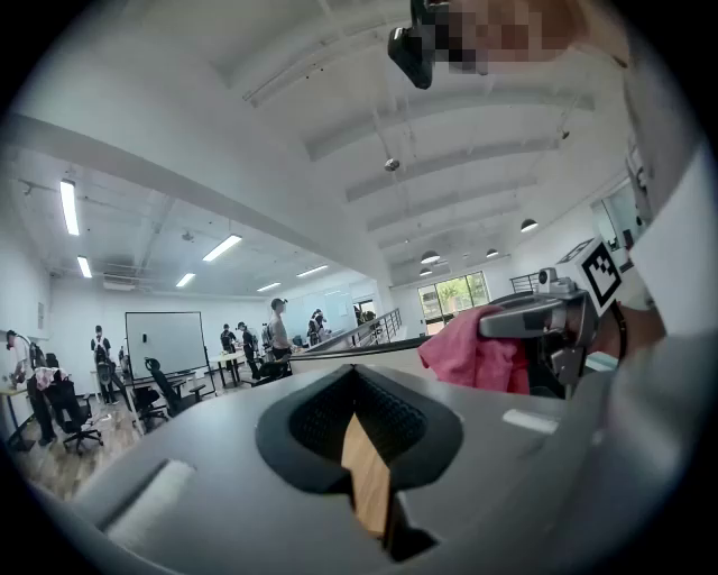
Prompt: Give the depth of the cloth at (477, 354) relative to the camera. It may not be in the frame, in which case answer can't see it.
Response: Approximately 0.5 feet

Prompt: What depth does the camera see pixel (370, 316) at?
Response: Approximately 18.8 feet

